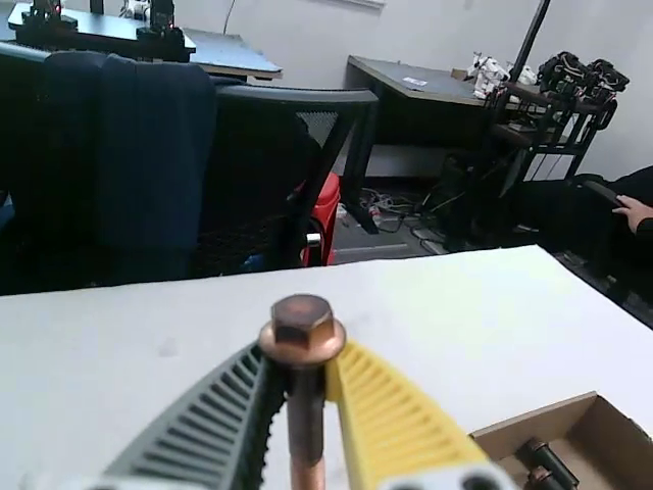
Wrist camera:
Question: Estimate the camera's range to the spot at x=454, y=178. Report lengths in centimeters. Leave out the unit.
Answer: 244.4

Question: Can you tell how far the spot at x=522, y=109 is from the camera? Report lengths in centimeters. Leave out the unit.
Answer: 204.0

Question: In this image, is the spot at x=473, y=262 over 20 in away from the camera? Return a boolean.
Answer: true

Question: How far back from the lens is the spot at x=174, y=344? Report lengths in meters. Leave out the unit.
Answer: 0.470

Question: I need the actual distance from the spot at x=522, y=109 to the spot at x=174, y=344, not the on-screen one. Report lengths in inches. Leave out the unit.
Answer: 78.7

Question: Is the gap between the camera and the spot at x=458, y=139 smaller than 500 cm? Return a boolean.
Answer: true

